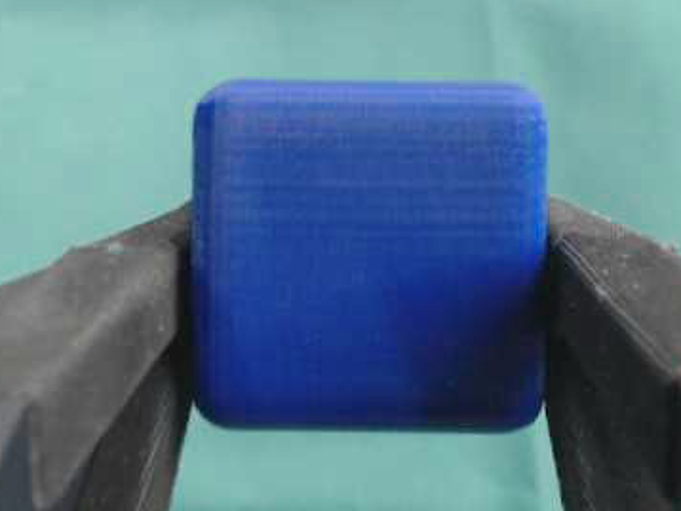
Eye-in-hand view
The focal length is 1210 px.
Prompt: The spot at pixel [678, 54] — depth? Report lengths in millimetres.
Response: 559 millimetres.

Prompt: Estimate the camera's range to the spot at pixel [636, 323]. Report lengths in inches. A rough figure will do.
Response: It's roughly 5 inches from the lens.

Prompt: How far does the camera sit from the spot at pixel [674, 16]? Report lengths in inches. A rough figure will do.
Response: I'd say 23 inches.

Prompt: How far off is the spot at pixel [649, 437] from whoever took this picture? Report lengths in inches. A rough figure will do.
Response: It's about 4 inches away.

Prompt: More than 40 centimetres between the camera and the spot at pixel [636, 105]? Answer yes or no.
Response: yes

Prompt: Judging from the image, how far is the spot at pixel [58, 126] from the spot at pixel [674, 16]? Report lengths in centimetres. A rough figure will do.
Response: It's about 29 centimetres.

